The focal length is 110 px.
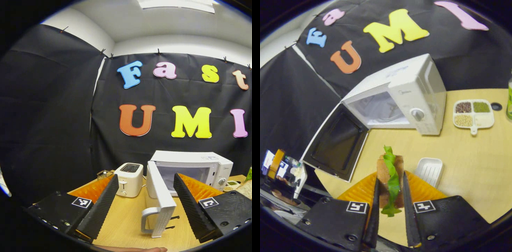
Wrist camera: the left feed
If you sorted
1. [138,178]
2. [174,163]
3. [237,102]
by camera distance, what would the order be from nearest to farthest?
[174,163]
[138,178]
[237,102]

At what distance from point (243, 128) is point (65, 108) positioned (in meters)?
1.46

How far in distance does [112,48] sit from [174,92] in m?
1.32

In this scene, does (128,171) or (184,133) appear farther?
(184,133)

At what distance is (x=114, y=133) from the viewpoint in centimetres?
95.2

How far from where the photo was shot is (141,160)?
0.87 meters

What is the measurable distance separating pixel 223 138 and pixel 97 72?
1327 millimetres

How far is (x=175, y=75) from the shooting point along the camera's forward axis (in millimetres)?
850

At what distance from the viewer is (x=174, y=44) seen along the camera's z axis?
939mm

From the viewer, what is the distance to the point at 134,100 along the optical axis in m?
0.94

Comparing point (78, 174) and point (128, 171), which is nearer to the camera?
point (128, 171)

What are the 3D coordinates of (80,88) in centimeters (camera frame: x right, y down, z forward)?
(-40.4, -35.8, 87.3)

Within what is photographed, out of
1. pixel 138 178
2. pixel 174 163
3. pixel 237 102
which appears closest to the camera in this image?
pixel 174 163

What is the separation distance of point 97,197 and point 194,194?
94mm

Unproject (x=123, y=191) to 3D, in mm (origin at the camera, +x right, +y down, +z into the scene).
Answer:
(-28, 352, 451)

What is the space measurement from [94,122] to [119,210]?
0.82 m

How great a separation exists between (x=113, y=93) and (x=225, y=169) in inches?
40.92

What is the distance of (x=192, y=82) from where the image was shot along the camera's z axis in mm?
790

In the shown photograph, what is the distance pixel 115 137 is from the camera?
0.95m

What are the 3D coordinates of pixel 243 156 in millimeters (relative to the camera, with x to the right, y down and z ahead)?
(949, 302, 502)

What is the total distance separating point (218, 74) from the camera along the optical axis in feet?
2.27

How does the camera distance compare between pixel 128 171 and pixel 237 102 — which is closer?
pixel 128 171

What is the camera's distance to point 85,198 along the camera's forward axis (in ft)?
0.26
